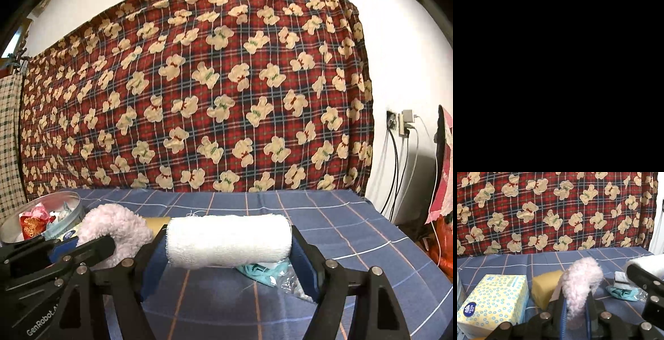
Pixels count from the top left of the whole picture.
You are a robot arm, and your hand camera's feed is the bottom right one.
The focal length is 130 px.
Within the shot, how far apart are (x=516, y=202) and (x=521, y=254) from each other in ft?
0.620

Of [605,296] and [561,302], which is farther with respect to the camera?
[605,296]

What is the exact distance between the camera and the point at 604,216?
1.654ft

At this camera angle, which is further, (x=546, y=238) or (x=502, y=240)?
(x=546, y=238)

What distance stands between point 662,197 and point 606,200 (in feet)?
1.453

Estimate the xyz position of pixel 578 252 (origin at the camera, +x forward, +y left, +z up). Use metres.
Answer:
(0.507, -0.072, 0.013)

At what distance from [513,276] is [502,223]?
0.875 ft

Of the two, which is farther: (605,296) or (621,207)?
(621,207)

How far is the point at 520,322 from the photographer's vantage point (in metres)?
0.181

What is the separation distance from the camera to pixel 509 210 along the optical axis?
0.404m

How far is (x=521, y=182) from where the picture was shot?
37.3cm

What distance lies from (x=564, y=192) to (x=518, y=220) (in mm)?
186

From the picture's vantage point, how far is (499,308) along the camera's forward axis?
0.506ft

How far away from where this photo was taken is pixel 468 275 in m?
0.316

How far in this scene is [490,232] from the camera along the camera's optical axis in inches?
16.28

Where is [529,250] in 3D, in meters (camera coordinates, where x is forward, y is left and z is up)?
(0.496, 0.120, 0.021)

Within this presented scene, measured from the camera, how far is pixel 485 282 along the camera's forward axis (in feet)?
0.678
